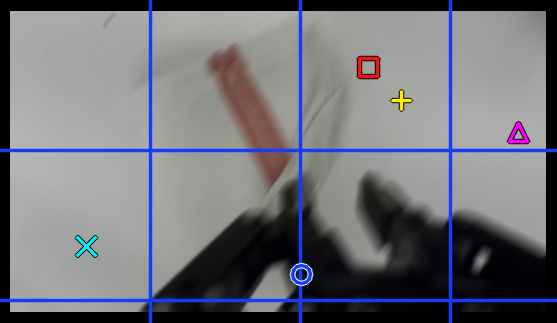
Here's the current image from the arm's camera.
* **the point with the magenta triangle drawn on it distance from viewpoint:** 12.2 inches
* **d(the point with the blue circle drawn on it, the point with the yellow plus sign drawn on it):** 8.8 inches
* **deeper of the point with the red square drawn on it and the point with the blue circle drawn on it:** the point with the red square drawn on it
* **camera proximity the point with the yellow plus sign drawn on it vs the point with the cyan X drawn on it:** the point with the cyan X drawn on it
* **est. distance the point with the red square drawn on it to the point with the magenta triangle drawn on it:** 7.0 inches
